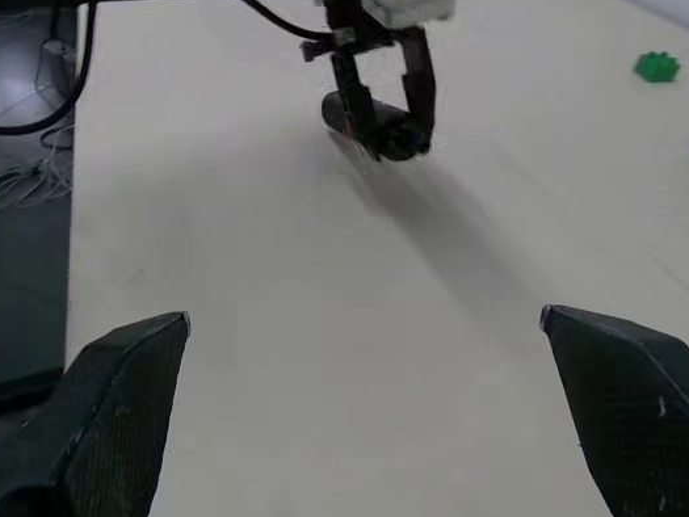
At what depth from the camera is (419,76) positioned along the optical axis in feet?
1.07

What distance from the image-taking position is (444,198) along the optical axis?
0.39 m

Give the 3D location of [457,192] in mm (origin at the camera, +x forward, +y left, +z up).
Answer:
(401, -86, 50)

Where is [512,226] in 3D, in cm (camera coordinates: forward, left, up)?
(37.6, -12.0, 2.3)

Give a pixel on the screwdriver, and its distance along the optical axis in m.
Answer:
(379, 129), 0.348 m

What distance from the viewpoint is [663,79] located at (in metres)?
0.58

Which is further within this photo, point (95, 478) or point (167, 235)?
point (167, 235)

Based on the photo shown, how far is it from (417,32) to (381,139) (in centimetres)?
7.0

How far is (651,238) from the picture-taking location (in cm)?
38.0

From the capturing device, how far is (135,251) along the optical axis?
0.33m

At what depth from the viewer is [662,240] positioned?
14.92 inches

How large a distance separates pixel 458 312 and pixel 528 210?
0.413ft

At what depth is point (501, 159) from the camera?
17.37 inches

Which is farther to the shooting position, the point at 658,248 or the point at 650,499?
the point at 658,248

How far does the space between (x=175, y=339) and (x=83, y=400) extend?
3.1 centimetres

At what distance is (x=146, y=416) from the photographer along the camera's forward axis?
77mm

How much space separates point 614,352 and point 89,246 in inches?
13.04

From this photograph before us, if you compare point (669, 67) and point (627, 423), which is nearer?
point (627, 423)
